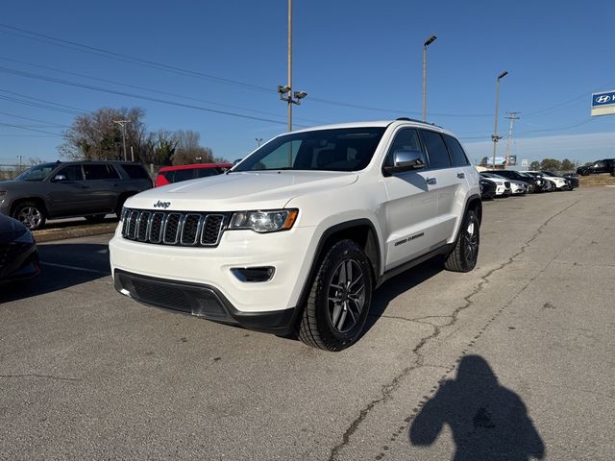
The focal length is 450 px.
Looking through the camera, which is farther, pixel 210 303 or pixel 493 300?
pixel 493 300

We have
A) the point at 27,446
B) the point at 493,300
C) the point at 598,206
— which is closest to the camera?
the point at 27,446

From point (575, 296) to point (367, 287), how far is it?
2.75 meters

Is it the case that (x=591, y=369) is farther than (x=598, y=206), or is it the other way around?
(x=598, y=206)

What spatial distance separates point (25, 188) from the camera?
10.9 m

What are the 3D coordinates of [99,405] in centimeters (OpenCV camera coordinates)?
(-127, 107, 277)

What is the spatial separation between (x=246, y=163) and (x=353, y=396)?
2882mm

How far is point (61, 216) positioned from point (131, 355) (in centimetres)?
972

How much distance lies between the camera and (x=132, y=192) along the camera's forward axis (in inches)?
505

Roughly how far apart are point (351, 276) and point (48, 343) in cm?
259

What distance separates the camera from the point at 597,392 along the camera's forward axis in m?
2.85

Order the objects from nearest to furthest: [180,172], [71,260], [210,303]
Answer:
[210,303]
[71,260]
[180,172]

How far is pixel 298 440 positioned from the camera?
2.42 metres

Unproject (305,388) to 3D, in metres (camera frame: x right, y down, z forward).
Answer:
(-0.02, 1.03, 2.95)

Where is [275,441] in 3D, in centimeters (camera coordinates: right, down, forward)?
(-17, 113, 241)

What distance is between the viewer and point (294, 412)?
8.80 ft

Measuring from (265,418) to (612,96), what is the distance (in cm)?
5926

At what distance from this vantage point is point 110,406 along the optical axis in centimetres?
275

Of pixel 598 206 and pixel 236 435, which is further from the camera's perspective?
pixel 598 206

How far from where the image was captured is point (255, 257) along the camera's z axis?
288 cm

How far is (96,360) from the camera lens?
134 inches

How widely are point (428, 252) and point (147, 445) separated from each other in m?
3.44

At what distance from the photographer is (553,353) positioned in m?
3.44
